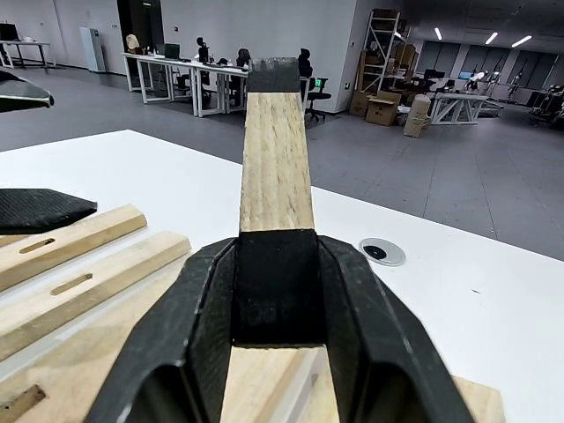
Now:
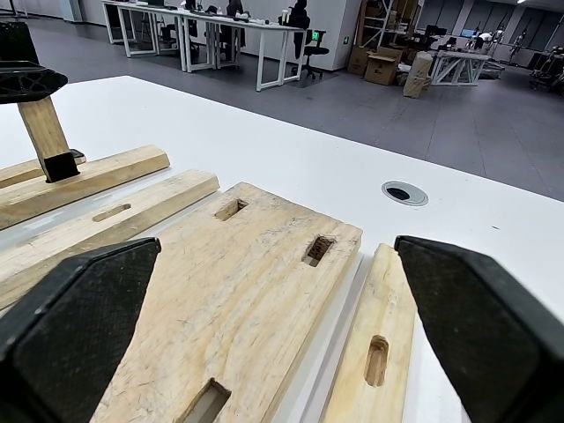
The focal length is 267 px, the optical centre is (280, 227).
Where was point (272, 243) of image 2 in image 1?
hidden
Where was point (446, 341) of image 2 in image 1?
on the gripper
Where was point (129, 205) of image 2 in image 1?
[92, 275]
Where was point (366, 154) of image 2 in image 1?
[348, 208]
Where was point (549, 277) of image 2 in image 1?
[531, 351]
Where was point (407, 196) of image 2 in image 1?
[384, 255]
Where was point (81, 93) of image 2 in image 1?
[85, 148]
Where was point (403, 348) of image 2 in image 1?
out of view
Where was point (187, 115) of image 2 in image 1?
[177, 169]
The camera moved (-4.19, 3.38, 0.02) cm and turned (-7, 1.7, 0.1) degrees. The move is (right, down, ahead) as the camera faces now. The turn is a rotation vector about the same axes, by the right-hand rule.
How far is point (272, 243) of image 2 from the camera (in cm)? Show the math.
Same point in image 1: hidden, so can't triangulate
Estimated depth ≈ 21.5 cm
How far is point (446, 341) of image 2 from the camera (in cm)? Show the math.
Same point in image 1: it moves with the camera, so can't triangulate
Estimated depth ≈ 6.9 cm
